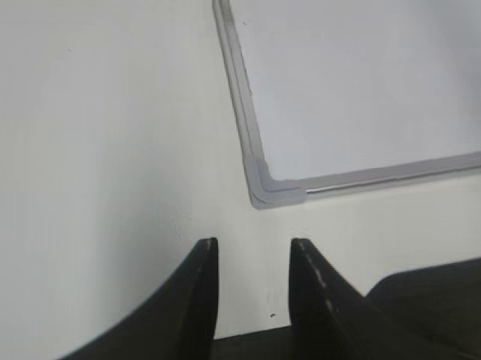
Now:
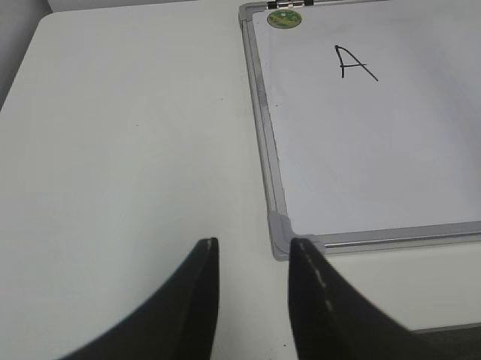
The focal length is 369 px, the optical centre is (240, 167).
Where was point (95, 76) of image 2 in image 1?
out of view
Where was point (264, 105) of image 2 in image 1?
[230, 23]
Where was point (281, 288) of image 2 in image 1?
[261, 239]
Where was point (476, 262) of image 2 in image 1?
[461, 196]
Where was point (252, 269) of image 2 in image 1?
[230, 222]
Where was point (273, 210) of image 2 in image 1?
[249, 154]
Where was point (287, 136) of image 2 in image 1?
[260, 63]
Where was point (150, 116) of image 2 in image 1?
[93, 43]
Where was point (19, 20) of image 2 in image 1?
out of view
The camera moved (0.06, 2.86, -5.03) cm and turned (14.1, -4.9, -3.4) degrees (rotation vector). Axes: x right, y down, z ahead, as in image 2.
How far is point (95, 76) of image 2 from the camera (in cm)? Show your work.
Match in image 1: out of view, so can't triangulate
Depth by eye ≈ 53.8 cm
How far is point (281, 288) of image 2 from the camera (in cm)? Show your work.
Match in image 1: (261, 239)
Lens distortion: small
Corrected for the turn = (261, 239) rotated by (-14.1, 4.9, 3.4) degrees = (289, 344)
Disparity in y = 344 − 288 = 56 px
Pixels from centre = 344 − 167 = 177 px
Depth = (focal length × move down − pixels from centre × move ahead) ÷ disparity = (369 × 2.86 − 177 × (-5.03)) ÷ 56 = (1055.34 − (-890.31)) ÷ 56 = 1945.65 ÷ 56 = 34.7 cm
